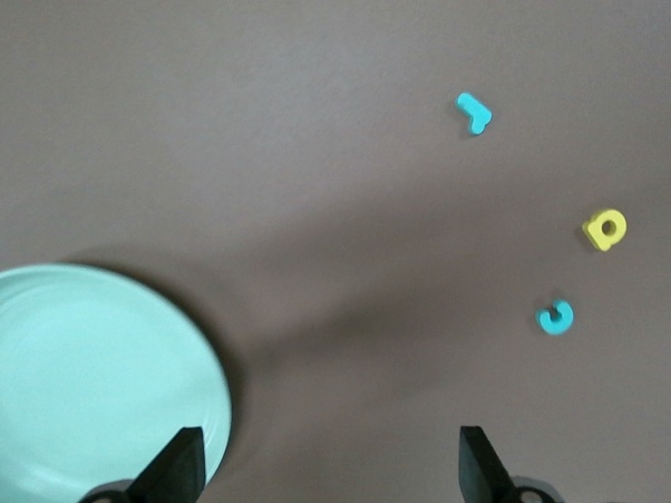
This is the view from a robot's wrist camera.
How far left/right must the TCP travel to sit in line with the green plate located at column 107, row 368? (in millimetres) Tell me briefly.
164 millimeters left, approximately.
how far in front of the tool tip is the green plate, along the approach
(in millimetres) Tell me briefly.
The green plate: 130 millimeters.
